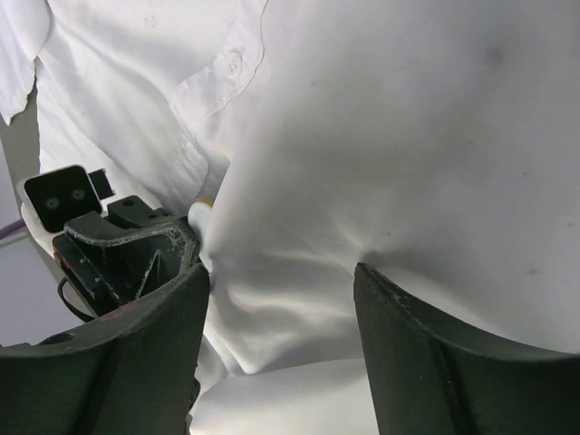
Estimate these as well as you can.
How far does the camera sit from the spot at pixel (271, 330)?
approx. 0.174 meters

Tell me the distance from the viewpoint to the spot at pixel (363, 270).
approx. 0.134 meters

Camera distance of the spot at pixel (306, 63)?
approx. 0.120 meters

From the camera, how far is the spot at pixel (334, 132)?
approx. 0.127 meters

